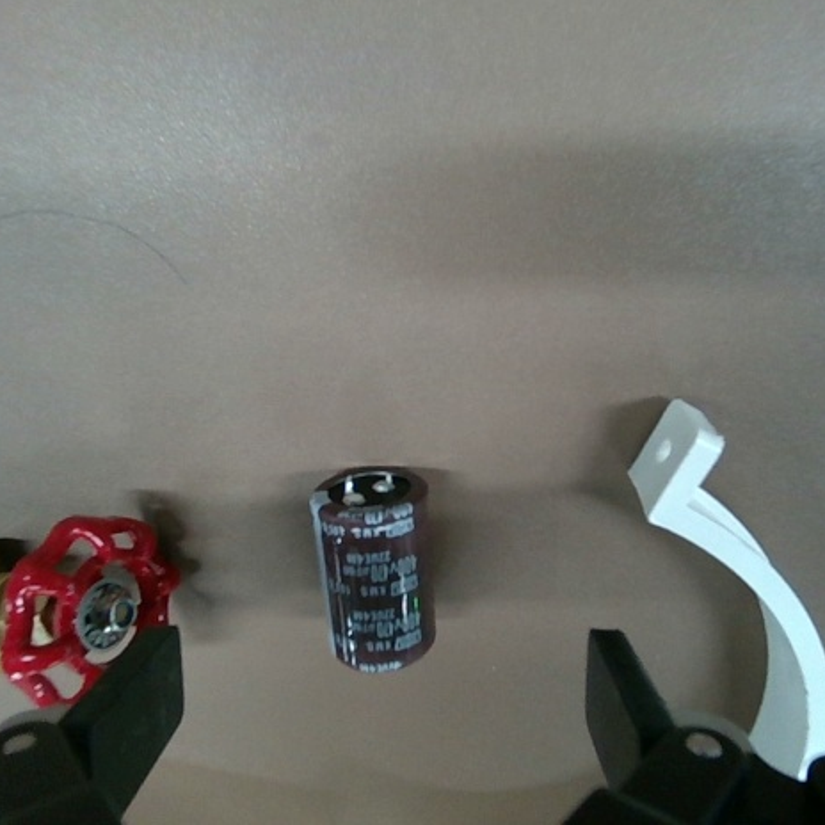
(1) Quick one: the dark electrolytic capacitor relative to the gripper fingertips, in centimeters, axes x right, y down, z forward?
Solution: (-0.3, -2.3, 0.4)
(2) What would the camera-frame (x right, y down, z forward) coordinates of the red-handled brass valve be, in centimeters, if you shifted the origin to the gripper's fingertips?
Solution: (-7.7, -1.4, -0.1)
